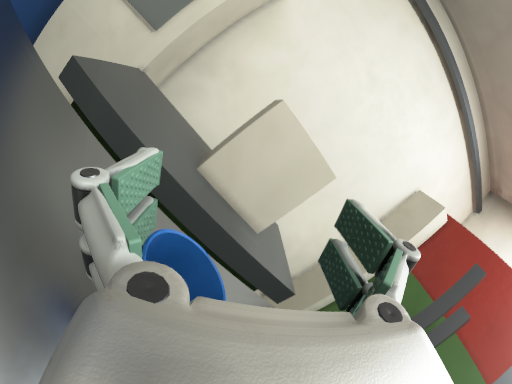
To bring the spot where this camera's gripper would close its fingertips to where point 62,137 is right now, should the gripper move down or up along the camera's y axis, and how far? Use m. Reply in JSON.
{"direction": "up", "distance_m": 0.089}

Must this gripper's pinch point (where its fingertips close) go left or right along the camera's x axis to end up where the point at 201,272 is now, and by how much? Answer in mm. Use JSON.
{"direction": "left", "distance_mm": 39}

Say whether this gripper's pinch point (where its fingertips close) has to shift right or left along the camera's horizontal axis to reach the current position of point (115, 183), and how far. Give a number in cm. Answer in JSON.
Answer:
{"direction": "left", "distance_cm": 4.9}

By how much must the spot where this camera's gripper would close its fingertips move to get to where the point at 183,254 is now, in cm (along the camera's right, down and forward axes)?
(-5.3, 3.5, 3.1)

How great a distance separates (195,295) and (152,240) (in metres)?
0.06

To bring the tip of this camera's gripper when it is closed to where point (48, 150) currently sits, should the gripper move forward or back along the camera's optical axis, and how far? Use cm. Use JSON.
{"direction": "forward", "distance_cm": 5.5}

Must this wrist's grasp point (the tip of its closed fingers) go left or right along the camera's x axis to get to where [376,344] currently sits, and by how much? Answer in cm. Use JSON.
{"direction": "right", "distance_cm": 2.7}

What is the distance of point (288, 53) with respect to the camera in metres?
1.09

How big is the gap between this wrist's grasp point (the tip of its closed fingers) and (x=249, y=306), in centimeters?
8.7

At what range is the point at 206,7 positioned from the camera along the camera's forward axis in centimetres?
69.0

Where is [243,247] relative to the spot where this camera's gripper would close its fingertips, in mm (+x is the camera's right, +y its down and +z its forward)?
(-33, 148, 495)

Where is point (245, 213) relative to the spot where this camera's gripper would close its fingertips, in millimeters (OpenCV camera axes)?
(-33, 61, 630)

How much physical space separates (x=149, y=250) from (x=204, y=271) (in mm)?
45

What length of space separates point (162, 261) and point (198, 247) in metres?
0.04

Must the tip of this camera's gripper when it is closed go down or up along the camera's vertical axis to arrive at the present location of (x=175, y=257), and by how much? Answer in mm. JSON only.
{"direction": "down", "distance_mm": 38}

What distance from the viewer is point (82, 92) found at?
0.41 metres

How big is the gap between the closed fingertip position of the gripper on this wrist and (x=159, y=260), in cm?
9.0

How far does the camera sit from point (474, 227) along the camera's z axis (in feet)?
5.04

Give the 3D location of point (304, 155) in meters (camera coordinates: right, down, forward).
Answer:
(0.155, -0.117, 0.686)

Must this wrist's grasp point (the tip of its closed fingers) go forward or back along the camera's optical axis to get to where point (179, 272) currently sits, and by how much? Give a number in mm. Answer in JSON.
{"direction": "forward", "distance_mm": 36}
